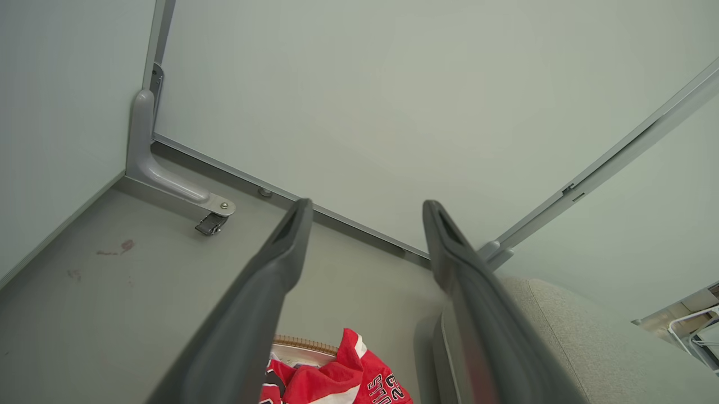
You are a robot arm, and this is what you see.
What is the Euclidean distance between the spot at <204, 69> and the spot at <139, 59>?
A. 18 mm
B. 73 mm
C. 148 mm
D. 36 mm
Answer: C
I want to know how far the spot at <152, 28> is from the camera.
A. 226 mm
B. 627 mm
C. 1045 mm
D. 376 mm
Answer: D
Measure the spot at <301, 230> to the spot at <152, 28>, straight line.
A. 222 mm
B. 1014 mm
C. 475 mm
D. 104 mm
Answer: C
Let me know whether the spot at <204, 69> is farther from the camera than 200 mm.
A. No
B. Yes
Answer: B
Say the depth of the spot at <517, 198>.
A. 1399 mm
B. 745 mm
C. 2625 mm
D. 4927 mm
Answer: B
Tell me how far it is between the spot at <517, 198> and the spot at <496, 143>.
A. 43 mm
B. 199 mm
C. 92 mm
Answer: B
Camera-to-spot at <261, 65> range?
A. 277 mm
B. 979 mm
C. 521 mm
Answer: C
